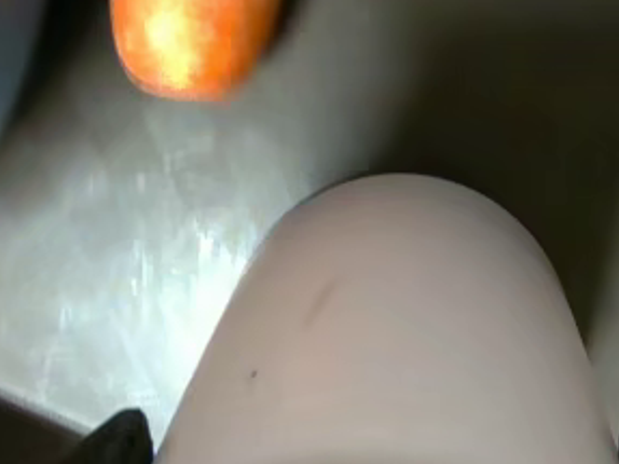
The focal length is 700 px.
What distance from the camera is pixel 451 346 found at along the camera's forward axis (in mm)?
83

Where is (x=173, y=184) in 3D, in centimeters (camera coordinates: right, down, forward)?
(-2.8, -1.0, 14.6)

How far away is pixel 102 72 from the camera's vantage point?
0.471 ft

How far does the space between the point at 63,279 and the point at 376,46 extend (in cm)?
8.3

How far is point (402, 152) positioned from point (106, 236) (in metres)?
0.065

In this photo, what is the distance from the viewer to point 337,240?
11.0cm

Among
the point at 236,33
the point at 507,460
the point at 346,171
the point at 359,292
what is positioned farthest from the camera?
the point at 346,171

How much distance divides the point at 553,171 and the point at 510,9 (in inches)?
1.26

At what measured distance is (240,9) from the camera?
114 mm

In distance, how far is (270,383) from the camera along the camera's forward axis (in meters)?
0.079

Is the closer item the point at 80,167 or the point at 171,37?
the point at 171,37

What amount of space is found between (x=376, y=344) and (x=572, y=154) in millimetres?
71

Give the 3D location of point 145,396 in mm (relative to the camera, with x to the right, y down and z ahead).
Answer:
(-36, 36, 159)

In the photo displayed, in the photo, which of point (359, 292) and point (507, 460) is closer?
point (507, 460)

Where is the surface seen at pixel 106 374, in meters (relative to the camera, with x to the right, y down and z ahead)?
(-0.044, 0.031, 0.159)

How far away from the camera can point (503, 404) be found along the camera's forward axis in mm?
76

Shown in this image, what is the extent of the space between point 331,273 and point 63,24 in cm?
8.3

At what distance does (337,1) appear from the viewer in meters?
0.132

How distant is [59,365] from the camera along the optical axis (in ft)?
0.529

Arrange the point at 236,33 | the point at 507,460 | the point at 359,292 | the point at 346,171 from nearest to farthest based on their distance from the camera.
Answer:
the point at 507,460, the point at 359,292, the point at 236,33, the point at 346,171

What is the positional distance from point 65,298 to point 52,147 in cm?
3.3

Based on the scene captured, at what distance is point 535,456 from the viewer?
0.070 metres
